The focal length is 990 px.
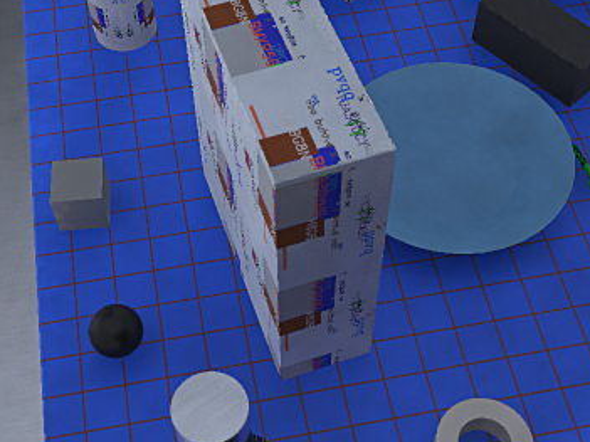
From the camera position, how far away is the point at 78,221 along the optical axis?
0.693 m

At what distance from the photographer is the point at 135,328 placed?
0.626 m

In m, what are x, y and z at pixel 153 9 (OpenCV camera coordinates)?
(-0.115, -0.173, 0.804)

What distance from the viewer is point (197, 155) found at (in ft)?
2.425

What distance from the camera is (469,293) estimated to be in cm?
67.1

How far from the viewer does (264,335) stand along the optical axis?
0.651 m

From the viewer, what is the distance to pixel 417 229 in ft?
2.250

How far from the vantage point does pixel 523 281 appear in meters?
0.676

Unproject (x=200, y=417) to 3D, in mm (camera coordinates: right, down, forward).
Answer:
(-36, 75, 375)

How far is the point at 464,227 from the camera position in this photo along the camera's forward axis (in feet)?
2.274

